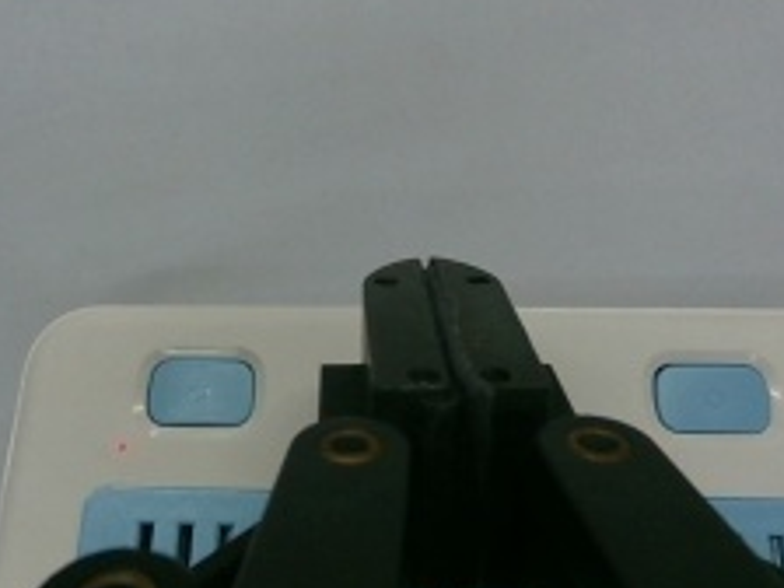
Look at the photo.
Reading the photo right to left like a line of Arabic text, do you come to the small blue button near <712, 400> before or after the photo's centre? Before.
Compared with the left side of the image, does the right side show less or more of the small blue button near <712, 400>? More.
